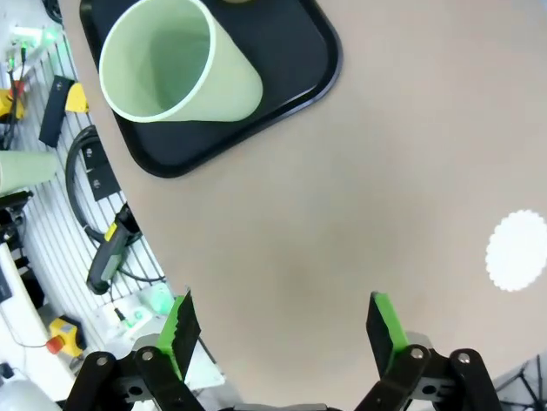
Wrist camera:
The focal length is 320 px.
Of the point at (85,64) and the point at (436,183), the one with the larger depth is the point at (85,64).
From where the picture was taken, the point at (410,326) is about 328 mm away.
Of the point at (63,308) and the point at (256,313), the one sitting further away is the point at (63,308).
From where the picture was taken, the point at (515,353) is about 302 mm away.
